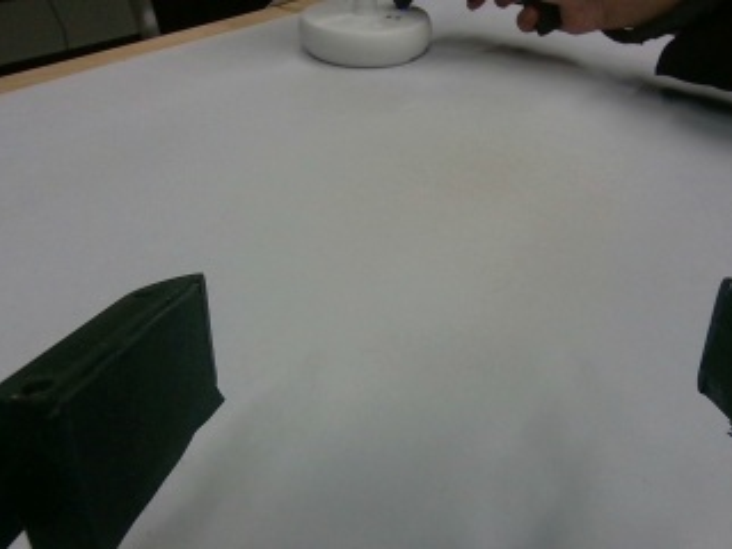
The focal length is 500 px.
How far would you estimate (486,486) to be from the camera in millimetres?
154

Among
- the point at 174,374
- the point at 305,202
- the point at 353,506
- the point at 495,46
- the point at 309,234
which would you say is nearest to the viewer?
the point at 174,374

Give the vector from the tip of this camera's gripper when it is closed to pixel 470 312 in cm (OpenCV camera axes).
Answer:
(2.5, 0.9, 9.8)

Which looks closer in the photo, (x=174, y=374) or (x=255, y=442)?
(x=174, y=374)

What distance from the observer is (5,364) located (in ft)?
0.65

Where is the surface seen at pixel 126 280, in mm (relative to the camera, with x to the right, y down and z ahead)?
(-106, 3, 232)

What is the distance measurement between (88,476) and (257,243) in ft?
0.62

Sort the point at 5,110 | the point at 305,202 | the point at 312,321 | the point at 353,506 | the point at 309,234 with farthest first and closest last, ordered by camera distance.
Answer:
1. the point at 5,110
2. the point at 305,202
3. the point at 309,234
4. the point at 312,321
5. the point at 353,506

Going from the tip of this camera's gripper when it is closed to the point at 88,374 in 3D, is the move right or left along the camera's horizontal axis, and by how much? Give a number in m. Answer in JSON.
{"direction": "left", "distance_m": 0.055}

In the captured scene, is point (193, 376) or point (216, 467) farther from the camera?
point (216, 467)

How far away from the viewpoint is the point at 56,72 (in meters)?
0.42

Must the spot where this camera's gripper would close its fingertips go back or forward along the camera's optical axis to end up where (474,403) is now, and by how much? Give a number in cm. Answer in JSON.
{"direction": "forward", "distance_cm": 6.5}

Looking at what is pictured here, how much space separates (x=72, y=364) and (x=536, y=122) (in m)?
0.34

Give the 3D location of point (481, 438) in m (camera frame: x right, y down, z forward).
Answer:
(0.040, 0.056, 0.167)

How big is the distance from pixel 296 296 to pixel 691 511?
16.5cm

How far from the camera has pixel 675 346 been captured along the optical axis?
19.1cm

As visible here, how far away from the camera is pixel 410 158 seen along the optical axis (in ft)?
1.01

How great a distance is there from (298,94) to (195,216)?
162 millimetres

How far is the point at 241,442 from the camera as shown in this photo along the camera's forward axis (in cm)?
17.0

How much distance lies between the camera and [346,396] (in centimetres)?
18.1

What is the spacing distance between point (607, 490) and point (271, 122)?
29.9 centimetres

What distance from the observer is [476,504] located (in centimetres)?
15.0

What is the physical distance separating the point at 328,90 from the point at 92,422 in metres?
0.36

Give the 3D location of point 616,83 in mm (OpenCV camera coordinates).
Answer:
(209, -160, 396)

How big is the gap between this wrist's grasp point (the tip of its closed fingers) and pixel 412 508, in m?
0.07

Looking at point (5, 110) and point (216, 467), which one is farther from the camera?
point (5, 110)

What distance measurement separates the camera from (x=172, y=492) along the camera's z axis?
15.8cm
